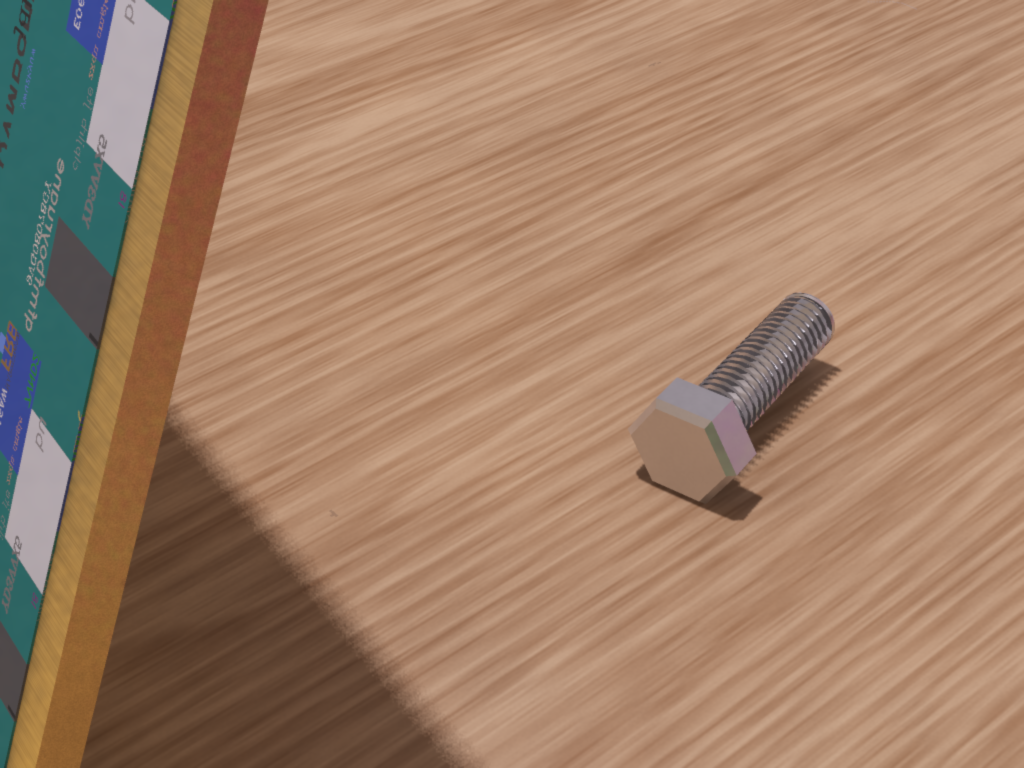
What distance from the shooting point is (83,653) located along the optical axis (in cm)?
25.6

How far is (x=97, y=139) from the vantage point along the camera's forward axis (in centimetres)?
23.6

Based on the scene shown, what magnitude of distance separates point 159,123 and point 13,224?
5.0 centimetres

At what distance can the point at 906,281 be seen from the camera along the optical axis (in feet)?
1.457

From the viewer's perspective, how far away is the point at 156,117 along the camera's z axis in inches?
8.77

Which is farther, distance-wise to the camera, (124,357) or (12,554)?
(12,554)

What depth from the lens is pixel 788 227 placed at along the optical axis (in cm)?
46.6

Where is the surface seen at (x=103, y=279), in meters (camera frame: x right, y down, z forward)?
(-0.059, -0.015, 0.236)

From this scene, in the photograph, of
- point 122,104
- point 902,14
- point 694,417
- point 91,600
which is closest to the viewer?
point 122,104

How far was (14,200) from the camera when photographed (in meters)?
0.259

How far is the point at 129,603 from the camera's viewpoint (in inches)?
13.99

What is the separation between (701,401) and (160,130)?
0.174m

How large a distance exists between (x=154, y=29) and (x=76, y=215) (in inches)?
1.37

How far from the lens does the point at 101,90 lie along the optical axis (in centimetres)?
23.4

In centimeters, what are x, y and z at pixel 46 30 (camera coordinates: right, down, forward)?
(-7.0, -5.3, 24.7)

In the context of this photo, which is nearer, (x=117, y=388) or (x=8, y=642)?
(x=117, y=388)

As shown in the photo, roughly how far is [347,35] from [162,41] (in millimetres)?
354
